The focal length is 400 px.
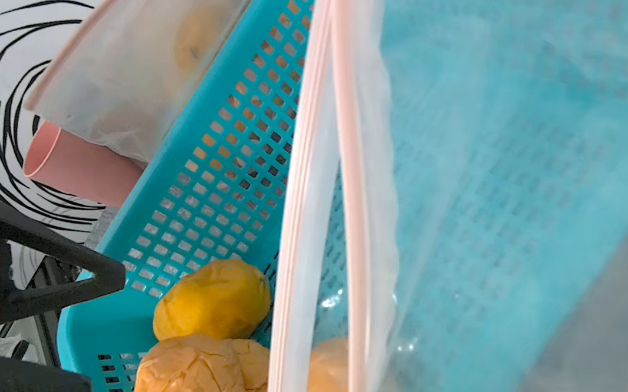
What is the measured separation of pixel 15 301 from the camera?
221mm

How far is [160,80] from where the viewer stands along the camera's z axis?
11.59 inches

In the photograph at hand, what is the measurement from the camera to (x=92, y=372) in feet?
0.830

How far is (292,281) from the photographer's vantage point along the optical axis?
93 millimetres

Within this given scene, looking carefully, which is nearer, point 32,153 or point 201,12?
point 201,12

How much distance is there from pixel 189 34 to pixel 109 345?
8.36 inches

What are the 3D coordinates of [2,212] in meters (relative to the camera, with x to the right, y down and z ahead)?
(-0.157, 0.010, 0.213)

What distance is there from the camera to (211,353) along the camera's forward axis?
21.1 cm

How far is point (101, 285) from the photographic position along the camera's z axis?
0.749 ft

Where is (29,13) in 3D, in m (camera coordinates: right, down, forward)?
(-0.329, -0.194, 0.520)

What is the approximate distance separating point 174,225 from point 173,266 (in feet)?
0.106

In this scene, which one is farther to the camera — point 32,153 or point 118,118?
point 32,153

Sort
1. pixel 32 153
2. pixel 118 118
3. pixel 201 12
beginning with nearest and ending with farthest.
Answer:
pixel 118 118 < pixel 201 12 < pixel 32 153

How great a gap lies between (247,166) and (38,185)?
16.23 inches

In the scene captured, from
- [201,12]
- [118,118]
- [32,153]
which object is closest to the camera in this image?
[118,118]

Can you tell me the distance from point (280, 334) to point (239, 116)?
232mm

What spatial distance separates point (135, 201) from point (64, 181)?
22.9 cm

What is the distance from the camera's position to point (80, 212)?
0.613 m

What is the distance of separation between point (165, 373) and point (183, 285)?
0.290ft

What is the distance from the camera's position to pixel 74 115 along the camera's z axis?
250mm

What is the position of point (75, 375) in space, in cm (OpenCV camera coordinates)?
(-8.7, 6.2, 14.3)

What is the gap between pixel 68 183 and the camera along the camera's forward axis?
1.529 feet
